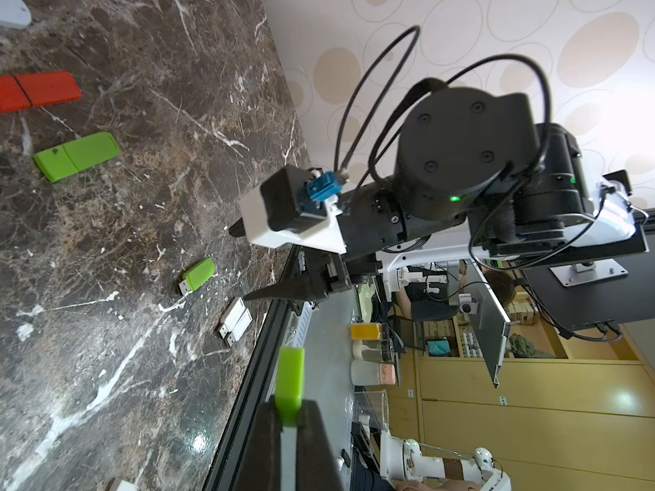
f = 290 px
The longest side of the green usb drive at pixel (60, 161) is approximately 5.7 centimetres.
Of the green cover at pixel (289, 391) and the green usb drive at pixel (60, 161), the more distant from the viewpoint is the green usb drive.
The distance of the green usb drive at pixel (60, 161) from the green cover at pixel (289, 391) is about 20.9 centimetres.
